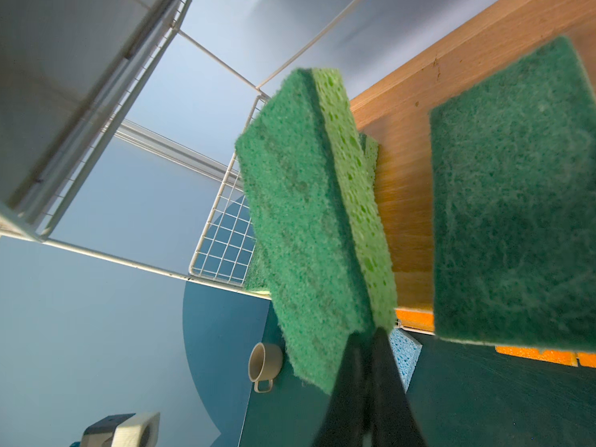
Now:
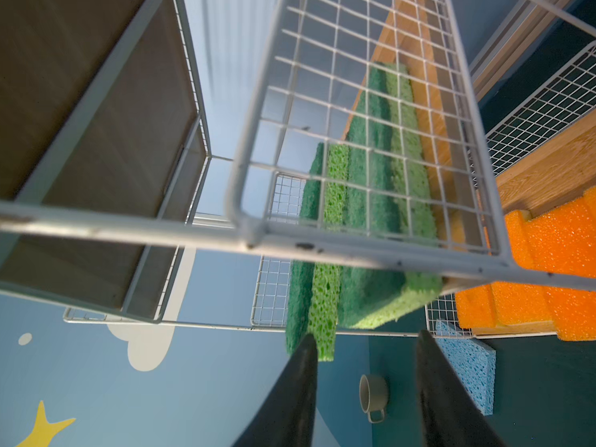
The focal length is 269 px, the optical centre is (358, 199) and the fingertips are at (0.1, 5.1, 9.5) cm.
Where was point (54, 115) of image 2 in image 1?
out of view
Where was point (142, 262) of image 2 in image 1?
[65, 146]
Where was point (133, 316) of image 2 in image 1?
[20, 222]
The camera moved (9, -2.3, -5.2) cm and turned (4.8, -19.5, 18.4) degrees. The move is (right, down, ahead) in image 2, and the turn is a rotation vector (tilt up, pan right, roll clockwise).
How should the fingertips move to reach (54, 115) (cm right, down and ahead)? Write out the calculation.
Same point in image 1: out of view, so can't triangulate
Depth by eye ≈ 11.5 cm
Right of the camera ≈ -13.1 cm
Down from the camera ≈ -3.3 cm
Offset = (right, down, depth) − fingertips = (-13.1, -3.3, 11.5) − (0.1, 5.1, 9.5) = (-13.2, -8.4, 2.0) cm
If I closed now, would that point be between the fingertips? no
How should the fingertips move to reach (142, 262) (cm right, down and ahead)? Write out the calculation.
Same point in image 1: (65, 146)
Lens distortion: small
Without the rotation = (65, 146) rotated by (-4.8, 19.5, -18.4) degrees = (216, 239)
Disparity in x = 216 − 142 = 74 px
Pixels from centre = 216 − 358 = -142 px
Depth = (focal length × move right − pixels from centre × move ahead) ÷ disparity = (269 × 9 − (-142) × (-5.2)) ÷ 74 = (2421 − 738.4) ÷ 74 = 1682.6 ÷ 74 = 22.7 cm
Right of the camera ≈ -18.2 cm
Down from the camera ≈ 5.0 cm
Offset = (right, down, depth) − fingertips = (-18.2, 5.0, 22.7) − (0.1, 5.1, 9.5) = (-18.3, -0.1, 13.2) cm
If I closed now, would that point be between the fingertips? no
